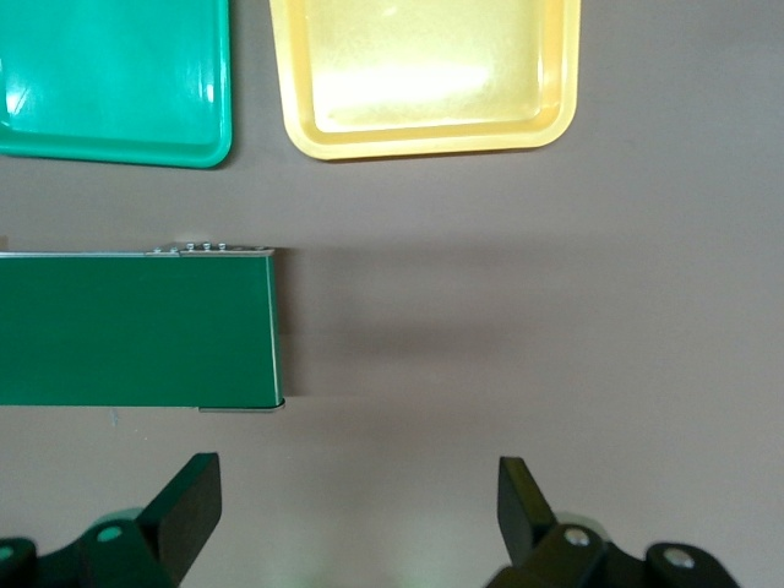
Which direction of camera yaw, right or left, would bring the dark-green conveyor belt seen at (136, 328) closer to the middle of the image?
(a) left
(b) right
a

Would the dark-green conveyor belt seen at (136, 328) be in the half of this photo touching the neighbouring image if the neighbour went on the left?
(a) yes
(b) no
a

